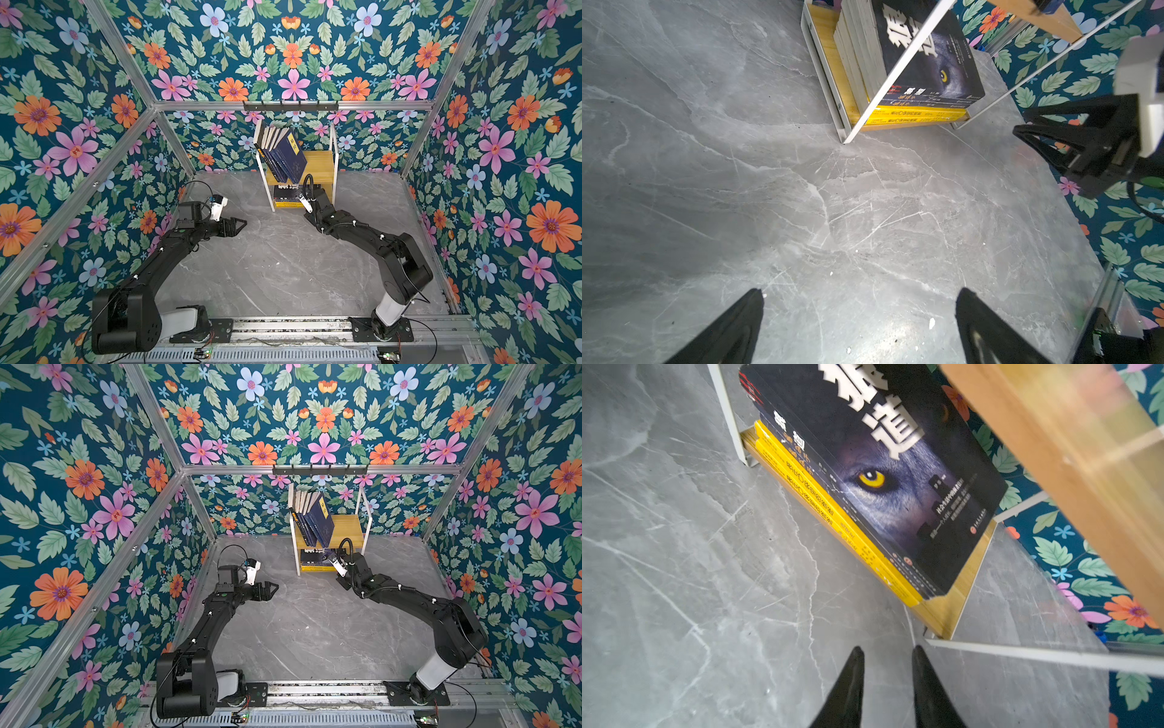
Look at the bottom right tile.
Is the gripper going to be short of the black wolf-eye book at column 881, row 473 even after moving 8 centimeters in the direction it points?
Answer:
yes
